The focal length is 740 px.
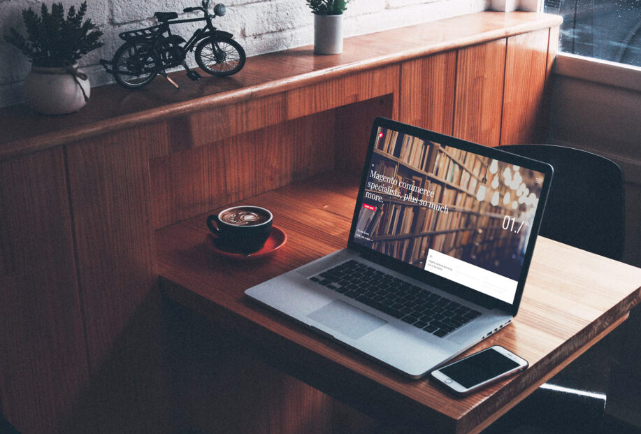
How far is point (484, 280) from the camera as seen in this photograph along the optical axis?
127 cm

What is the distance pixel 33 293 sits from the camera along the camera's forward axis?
3.91 feet

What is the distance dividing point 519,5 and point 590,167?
692 millimetres

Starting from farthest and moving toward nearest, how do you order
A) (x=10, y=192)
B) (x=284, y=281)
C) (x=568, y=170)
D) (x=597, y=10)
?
1. (x=597, y=10)
2. (x=568, y=170)
3. (x=284, y=281)
4. (x=10, y=192)

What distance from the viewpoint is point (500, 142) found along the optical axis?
2.08m

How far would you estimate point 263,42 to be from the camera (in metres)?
1.66

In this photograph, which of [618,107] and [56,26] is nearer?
[56,26]

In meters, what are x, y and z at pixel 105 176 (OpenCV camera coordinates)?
(-0.36, -0.07, 1.23)

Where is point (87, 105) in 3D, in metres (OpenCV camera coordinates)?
(-0.40, -0.19, 1.27)

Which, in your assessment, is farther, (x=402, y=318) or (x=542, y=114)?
(x=542, y=114)

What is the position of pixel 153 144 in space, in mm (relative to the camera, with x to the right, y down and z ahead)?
(-289, -126, 1279)

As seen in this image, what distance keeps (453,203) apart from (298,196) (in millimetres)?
539

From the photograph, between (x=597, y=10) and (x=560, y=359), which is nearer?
(x=560, y=359)

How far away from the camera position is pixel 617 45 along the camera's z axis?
210 centimetres

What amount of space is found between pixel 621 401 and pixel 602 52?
1.05 m

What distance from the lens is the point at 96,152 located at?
47.3 inches

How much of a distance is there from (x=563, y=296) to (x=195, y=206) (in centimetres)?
80

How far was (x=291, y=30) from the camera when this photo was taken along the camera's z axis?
1.71 m

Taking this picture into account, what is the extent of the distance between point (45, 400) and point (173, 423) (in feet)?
1.04

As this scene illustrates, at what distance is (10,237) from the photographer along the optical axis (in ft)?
3.71

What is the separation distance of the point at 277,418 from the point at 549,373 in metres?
0.82

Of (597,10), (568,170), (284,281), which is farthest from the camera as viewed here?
(597,10)

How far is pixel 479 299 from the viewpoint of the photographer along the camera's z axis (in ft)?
4.18
